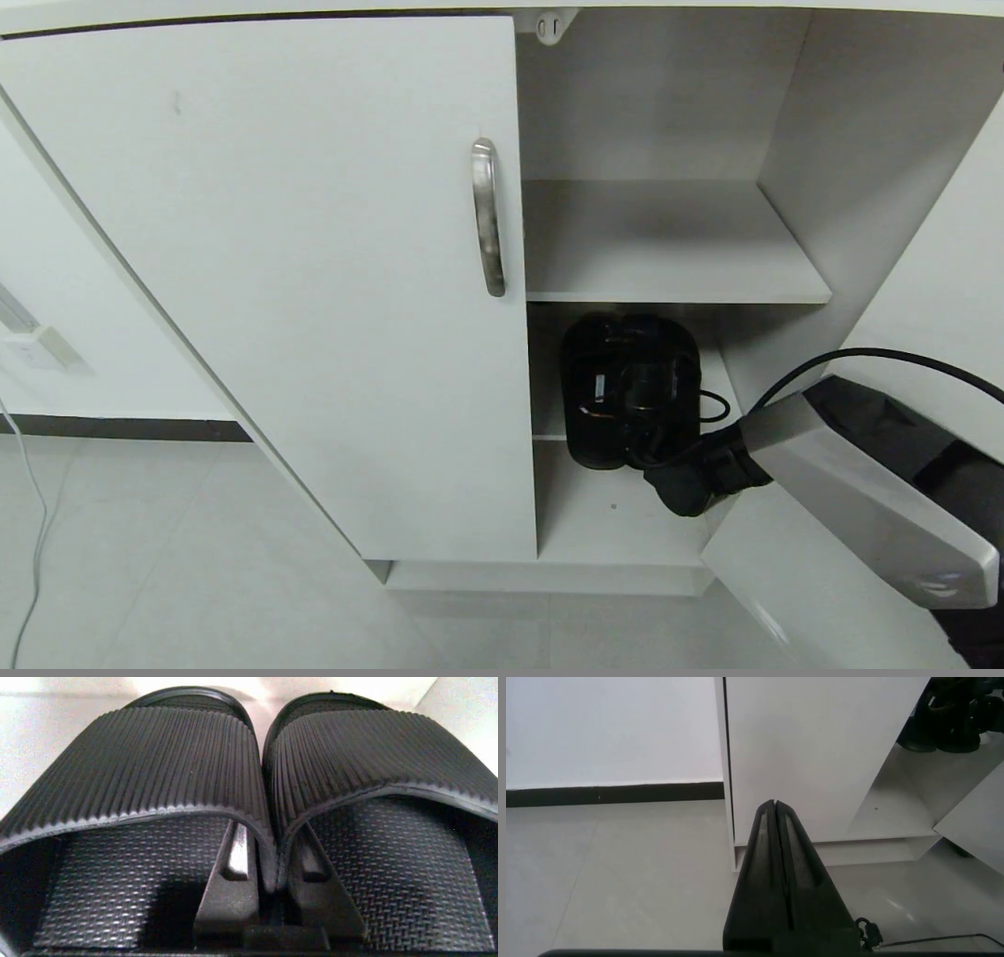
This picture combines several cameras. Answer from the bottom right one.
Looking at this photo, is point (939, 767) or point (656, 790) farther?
point (656, 790)

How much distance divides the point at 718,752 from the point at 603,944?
0.477 m

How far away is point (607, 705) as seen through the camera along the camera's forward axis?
1.690ft

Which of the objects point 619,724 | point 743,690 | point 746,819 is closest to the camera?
point 743,690

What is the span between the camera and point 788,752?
0.337 meters

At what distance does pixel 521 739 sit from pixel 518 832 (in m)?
0.242

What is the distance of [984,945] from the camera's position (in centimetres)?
54.6

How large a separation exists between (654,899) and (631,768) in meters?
0.321

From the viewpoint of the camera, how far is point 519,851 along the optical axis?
61.7 cm

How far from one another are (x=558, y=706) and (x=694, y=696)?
0.272 m

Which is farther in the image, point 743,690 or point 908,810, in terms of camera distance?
point 908,810

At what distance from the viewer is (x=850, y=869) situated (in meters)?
0.630

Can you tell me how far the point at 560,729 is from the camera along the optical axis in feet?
1.780

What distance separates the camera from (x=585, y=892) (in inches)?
22.37

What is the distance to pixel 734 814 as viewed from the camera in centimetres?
42.5

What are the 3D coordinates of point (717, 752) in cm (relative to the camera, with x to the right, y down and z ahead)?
(-8.7, -16.0, 61.8)

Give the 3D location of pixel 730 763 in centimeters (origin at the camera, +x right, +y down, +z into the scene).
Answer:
(-2.9, -7.4, 34.2)

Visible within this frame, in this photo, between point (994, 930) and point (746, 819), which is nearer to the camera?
point (746, 819)

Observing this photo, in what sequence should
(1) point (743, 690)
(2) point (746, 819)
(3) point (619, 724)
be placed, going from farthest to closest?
(3) point (619, 724) → (2) point (746, 819) → (1) point (743, 690)

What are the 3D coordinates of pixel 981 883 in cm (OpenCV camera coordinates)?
(56.5, 16.1, 62.5)

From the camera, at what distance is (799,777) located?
374mm

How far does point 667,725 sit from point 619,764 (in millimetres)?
167

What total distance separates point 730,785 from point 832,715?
0.534 ft
